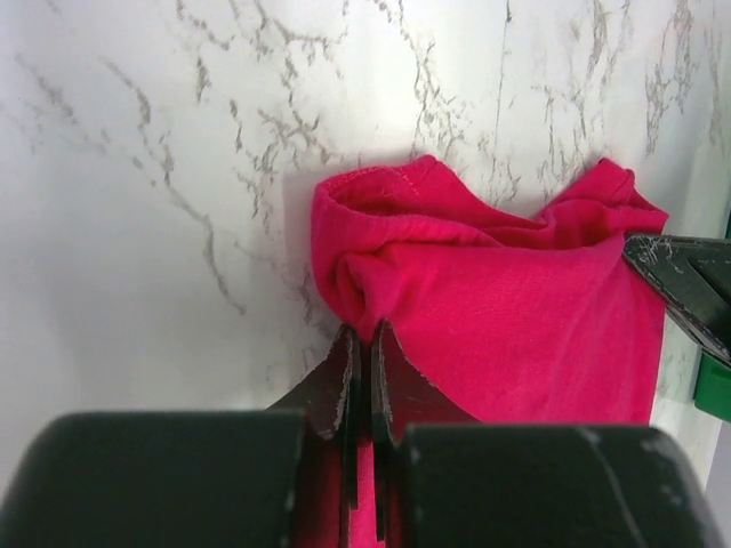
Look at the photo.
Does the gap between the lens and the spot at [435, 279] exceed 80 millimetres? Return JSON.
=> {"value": true}
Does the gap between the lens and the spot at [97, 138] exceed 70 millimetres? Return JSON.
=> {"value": true}
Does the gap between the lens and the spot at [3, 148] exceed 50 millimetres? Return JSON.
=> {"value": true}
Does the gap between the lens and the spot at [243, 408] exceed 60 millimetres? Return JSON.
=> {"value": true}
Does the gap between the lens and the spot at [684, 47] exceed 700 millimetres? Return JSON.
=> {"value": false}
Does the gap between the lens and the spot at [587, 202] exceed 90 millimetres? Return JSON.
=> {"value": true}
